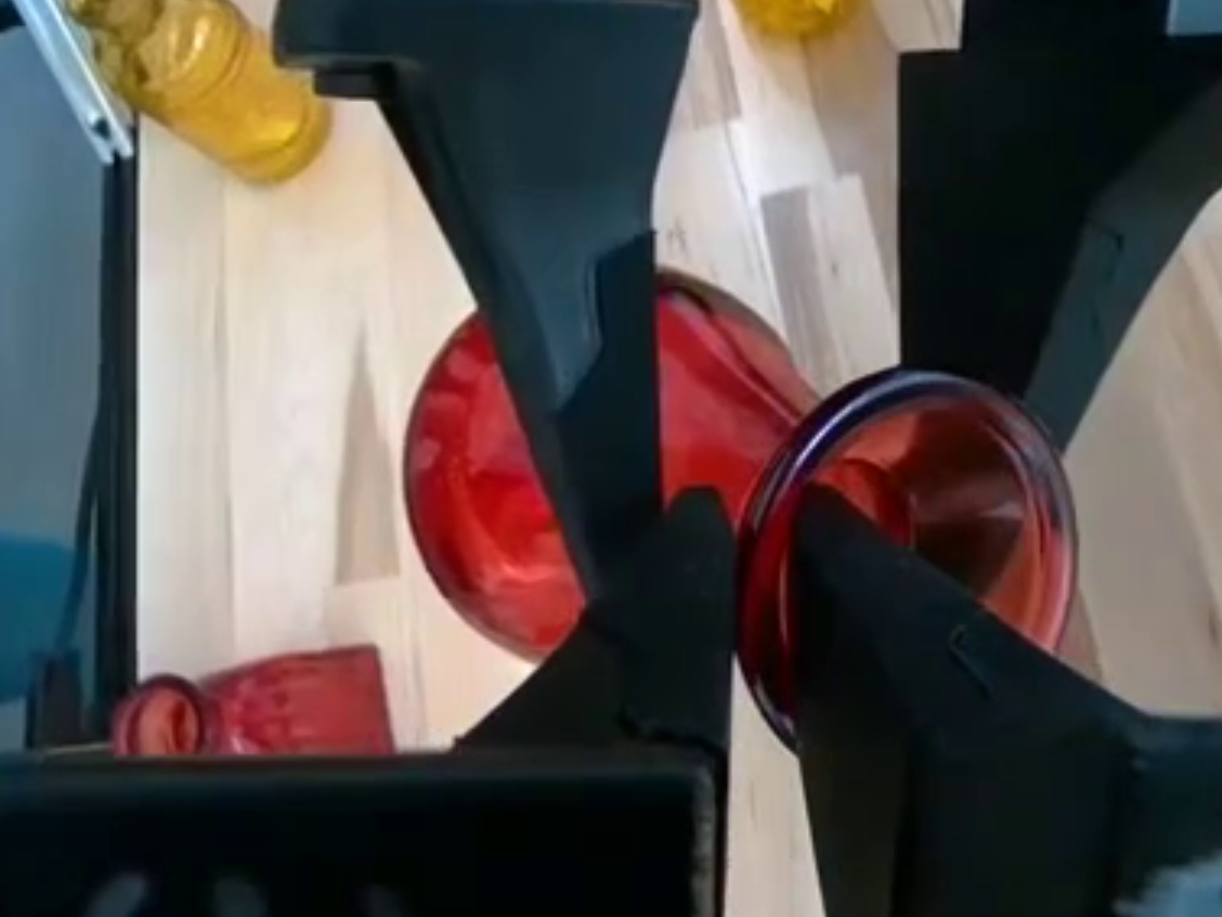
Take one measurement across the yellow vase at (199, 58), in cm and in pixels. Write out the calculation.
Actual size ≈ 5.8 cm
Endpoints: (149, 113), (239, 15)
Size in pixels = √((239 − 149)² + (113 − 15)²) = 133 px
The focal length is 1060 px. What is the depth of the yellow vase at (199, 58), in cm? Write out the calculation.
Depth = focal length × actual size ÷ size in pixels = 1060 × 5.8 ÷ 133 = 46.2 cm
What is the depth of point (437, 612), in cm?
44.4
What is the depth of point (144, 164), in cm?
55.2
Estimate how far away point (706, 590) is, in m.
0.079
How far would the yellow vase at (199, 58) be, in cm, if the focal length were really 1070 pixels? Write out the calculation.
Depth = focal length × actual size ÷ size in pixels = 1070 × 5.8 ÷ 133 = 46.7 cm
